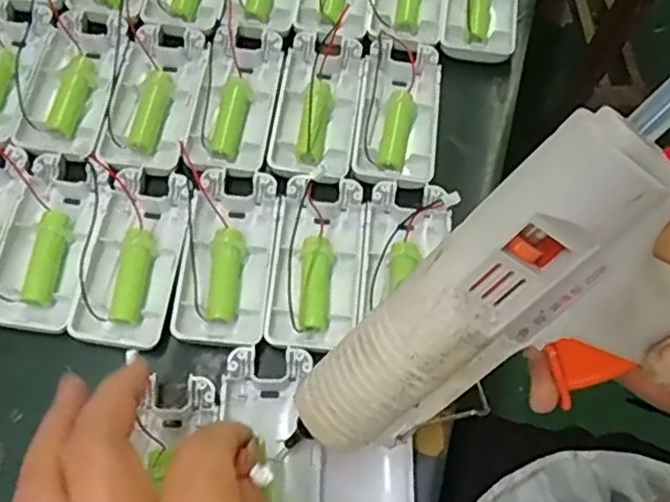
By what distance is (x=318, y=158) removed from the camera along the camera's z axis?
1.210 feet

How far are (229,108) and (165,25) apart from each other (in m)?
0.070

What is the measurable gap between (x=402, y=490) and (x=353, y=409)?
0.217 feet

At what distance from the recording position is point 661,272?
245mm

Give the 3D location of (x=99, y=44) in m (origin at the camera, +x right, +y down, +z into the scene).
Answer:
(-0.137, -0.120, 0.385)

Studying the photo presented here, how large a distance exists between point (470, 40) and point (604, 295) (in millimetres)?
213

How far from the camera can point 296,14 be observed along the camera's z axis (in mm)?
398

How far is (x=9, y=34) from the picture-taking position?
0.381 metres

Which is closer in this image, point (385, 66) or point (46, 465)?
point (46, 465)

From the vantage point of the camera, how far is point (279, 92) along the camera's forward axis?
376 millimetres

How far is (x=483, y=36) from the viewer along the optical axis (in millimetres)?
400

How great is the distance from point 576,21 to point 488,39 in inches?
33.36

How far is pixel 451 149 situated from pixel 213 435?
223 mm

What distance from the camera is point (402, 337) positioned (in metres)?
0.247

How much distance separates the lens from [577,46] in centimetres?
111.4

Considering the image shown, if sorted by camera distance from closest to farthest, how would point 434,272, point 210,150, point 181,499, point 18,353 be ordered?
point 181,499, point 434,272, point 18,353, point 210,150

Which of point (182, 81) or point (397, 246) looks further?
point (182, 81)

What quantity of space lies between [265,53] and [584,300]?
0.240 m

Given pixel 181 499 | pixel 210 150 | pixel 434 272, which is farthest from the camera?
pixel 210 150

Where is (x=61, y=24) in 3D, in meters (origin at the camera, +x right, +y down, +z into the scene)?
(-0.159, -0.132, 0.384)

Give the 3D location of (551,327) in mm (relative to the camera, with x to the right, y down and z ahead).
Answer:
(81, 29, 248)

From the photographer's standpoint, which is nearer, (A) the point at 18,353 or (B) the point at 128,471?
(B) the point at 128,471

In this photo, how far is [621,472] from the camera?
0.393 m
